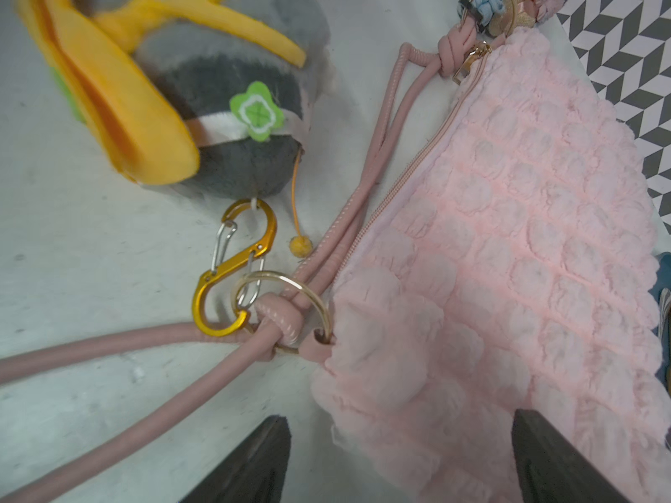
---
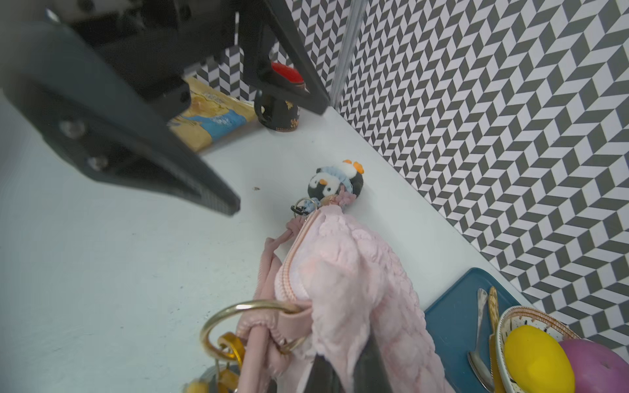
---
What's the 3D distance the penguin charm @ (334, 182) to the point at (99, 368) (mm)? 329 mm
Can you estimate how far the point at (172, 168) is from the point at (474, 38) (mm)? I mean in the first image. 244 mm
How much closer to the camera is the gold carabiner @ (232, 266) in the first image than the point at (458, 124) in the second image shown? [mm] 328 mm
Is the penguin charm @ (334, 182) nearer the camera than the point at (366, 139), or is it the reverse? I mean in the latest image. The penguin charm @ (334, 182)
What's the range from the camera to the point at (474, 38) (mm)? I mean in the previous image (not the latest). 216 mm
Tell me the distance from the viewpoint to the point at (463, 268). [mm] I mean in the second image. 419 mm
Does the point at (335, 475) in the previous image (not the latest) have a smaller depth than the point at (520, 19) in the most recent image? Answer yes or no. Yes
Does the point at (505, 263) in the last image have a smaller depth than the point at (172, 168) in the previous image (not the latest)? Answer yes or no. No
